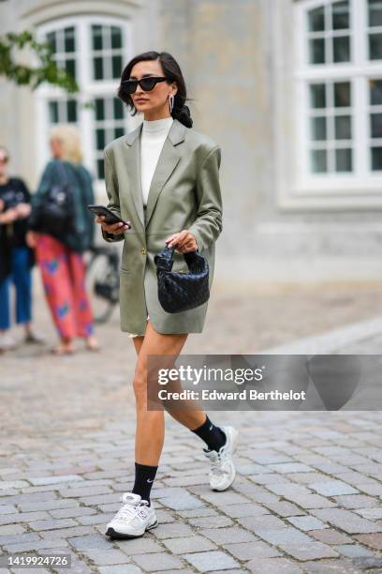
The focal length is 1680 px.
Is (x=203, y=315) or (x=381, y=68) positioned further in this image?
(x=381, y=68)

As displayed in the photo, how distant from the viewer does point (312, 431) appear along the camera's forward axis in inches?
365

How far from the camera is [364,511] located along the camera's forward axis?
6730 millimetres

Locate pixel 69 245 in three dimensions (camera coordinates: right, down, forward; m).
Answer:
(-1.03, -0.35, 14.26)

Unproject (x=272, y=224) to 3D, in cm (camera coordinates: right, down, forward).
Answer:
(104, -79, 2137)

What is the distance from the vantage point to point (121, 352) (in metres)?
14.6

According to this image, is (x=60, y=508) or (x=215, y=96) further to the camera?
(x=215, y=96)

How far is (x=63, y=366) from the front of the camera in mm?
13545

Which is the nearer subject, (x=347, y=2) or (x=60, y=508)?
(x=60, y=508)

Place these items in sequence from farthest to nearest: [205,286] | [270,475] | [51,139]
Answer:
[51,139]
[270,475]
[205,286]

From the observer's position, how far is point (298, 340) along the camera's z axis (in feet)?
46.9

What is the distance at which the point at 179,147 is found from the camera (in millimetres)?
6608

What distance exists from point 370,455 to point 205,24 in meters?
13.8

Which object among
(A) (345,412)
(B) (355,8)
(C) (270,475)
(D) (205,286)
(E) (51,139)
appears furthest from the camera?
(B) (355,8)

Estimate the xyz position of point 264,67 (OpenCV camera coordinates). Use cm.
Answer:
(93, -275, 2117)

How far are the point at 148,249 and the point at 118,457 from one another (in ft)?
7.07

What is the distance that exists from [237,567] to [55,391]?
6.05m

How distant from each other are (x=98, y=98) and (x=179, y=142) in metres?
16.5

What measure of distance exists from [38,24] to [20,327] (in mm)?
6415

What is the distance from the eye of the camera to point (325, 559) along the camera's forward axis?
5.83m

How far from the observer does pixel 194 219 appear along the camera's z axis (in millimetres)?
6711

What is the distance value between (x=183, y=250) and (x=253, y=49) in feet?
49.8

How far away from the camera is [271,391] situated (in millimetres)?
8951
